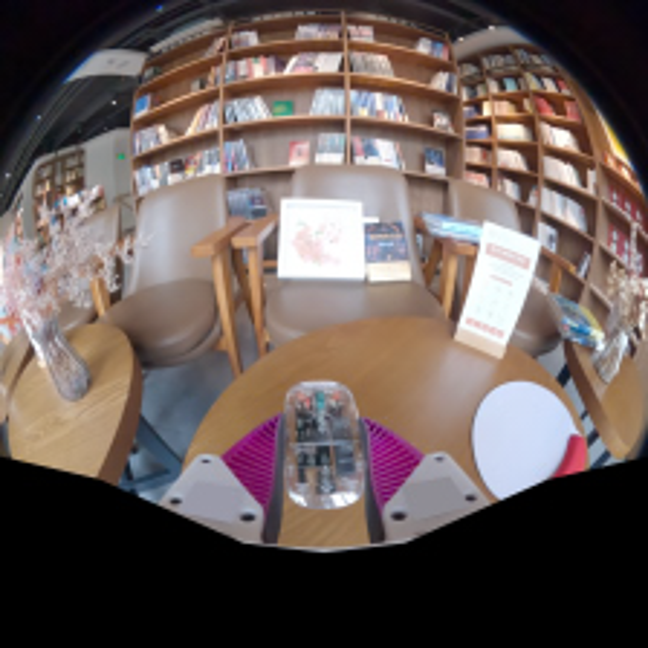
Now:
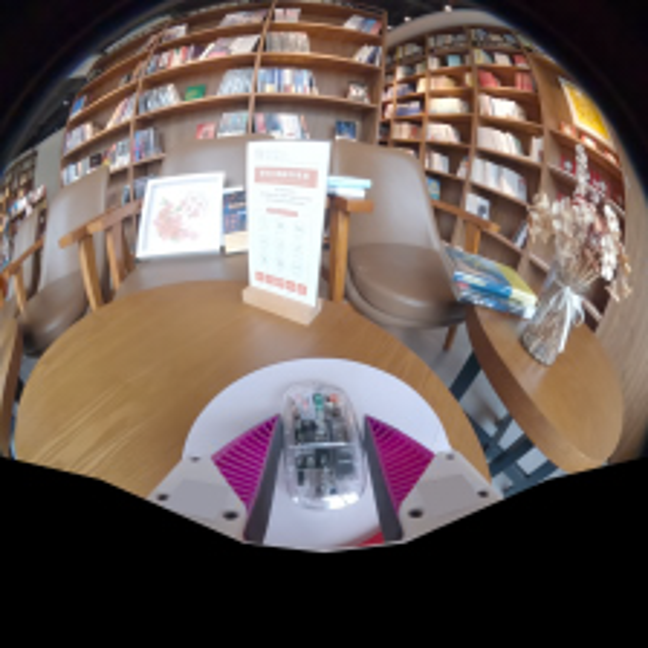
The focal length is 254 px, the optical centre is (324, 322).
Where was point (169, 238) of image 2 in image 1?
[310, 261]
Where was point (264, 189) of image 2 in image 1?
[493, 261]
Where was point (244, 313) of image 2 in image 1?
[459, 348]
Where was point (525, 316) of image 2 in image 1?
[597, 349]
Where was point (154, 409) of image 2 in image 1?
[439, 424]
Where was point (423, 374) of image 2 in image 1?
[559, 389]
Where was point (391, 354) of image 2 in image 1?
[544, 377]
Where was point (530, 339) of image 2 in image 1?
[600, 366]
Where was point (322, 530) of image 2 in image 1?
[541, 471]
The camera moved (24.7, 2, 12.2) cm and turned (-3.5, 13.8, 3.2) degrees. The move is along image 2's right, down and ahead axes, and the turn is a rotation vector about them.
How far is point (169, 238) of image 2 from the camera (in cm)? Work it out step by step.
In image 1: (310, 261)
Lens distortion: too large to triangulate
Estimated depth ≈ 67.8 cm
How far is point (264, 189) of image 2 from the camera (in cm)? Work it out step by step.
In image 1: (493, 261)
Lens distortion: too large to triangulate
Estimated depth ≈ 25.9 cm
